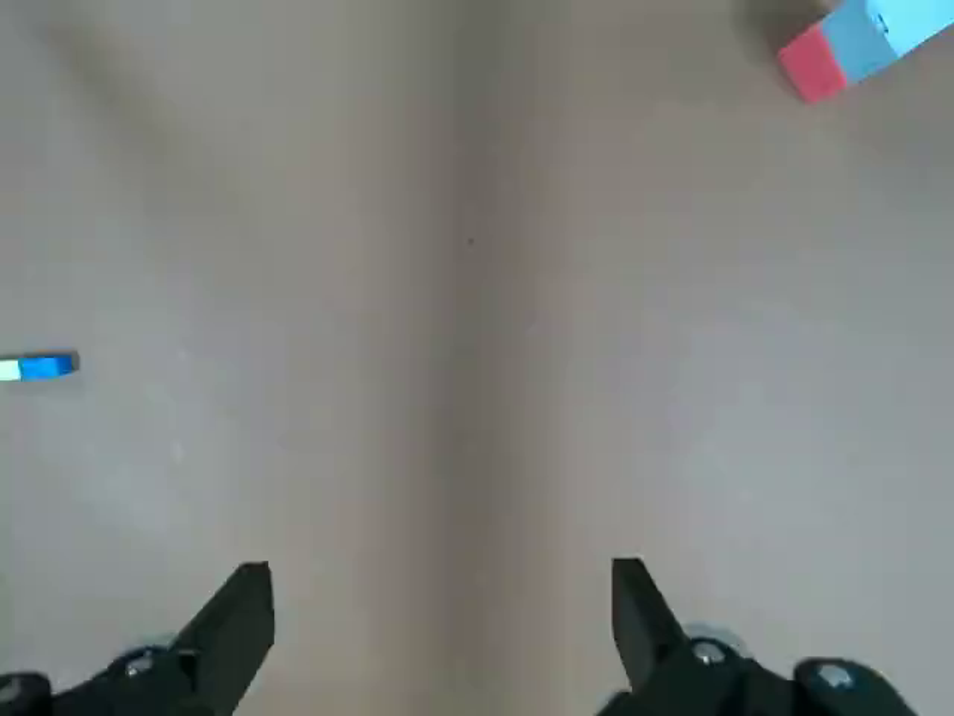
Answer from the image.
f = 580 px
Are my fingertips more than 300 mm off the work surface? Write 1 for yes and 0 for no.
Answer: 1
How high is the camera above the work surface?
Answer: The camera is at 591 mm.
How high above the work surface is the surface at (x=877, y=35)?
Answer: Its height is 105 mm.
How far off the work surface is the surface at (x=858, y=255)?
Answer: Its height is 0 mm.
